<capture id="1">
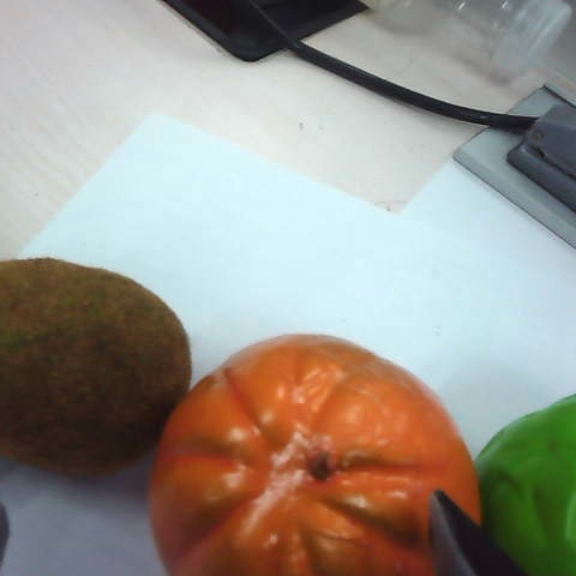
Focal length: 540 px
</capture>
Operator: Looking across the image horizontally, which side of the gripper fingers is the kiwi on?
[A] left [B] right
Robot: [A] left
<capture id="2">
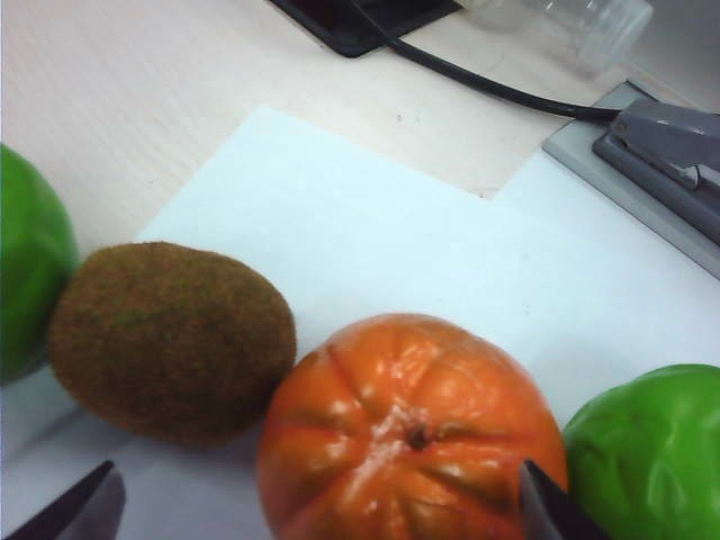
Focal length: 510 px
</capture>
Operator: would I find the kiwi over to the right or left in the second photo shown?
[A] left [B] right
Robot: [A] left
